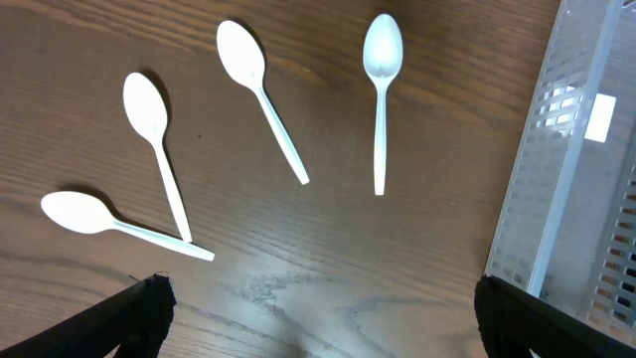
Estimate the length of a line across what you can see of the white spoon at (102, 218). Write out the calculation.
Real size ≈ 15.2 cm
Edge pixels: (41, 201), (195, 245)
Apparent size = sqrt((195 - 41)^2 + (245 - 201)^2) = 160 px
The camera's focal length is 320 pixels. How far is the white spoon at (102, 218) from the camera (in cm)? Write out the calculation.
Distance = focal length * real size / apparent size = 320 * 15.2 / 160 = 30.4 cm
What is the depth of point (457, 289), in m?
0.320
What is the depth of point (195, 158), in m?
0.317
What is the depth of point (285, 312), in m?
0.322
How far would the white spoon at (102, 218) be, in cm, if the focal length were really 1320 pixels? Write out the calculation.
Distance = focal length * real size / apparent size = 1320 * 15.2 / 160 = 125.4 cm
